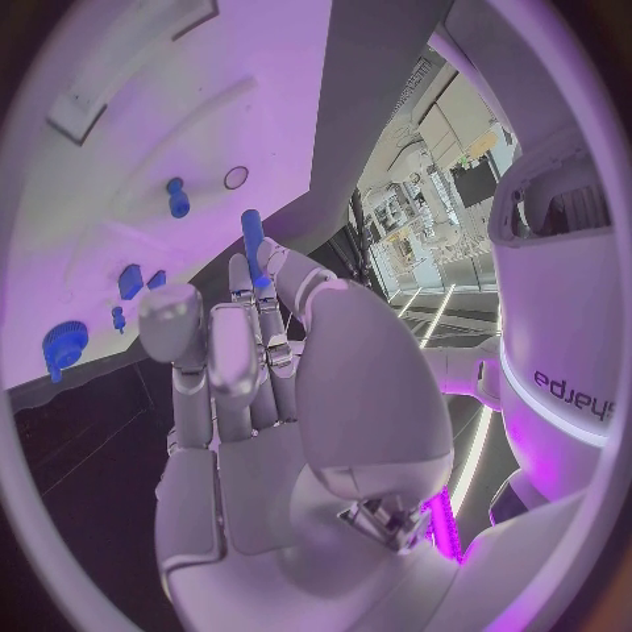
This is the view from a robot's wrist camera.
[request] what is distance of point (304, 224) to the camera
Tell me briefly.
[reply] The camera sees point (304, 224) at a depth of 358 mm.
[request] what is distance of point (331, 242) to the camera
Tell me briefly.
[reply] The camera sees point (331, 242) at a depth of 671 mm.
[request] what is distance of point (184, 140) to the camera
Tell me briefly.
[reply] The camera sees point (184, 140) at a depth of 71 mm.
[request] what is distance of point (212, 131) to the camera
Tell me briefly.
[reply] The camera sees point (212, 131) at a depth of 80 mm.
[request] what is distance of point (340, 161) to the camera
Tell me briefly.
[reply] The camera sees point (340, 161) at a depth of 216 mm.
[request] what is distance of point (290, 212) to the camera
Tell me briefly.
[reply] The camera sees point (290, 212) at a depth of 269 mm.
